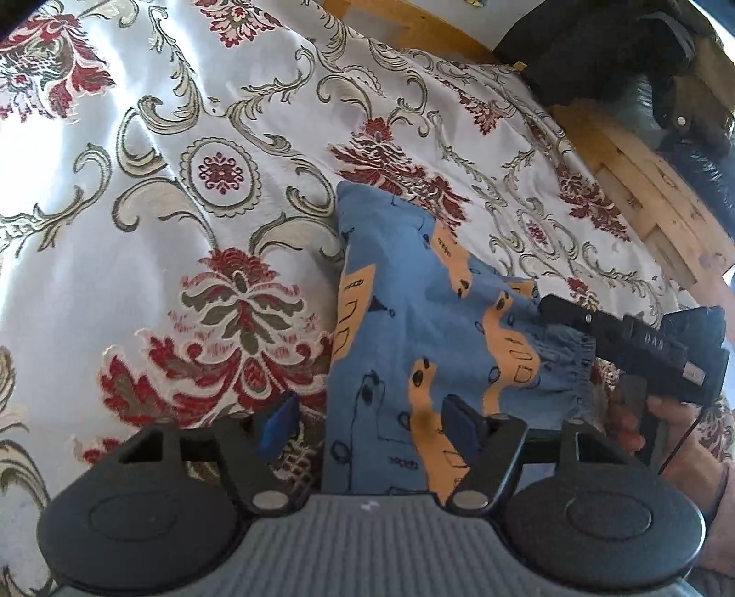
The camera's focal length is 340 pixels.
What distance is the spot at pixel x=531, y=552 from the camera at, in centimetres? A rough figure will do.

4

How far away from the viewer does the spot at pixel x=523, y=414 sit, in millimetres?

201

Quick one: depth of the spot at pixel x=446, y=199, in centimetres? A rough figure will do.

34

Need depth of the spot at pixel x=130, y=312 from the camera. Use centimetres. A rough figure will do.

14

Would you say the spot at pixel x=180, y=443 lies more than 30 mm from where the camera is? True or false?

True

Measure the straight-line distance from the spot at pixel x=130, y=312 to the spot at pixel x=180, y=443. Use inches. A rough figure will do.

4

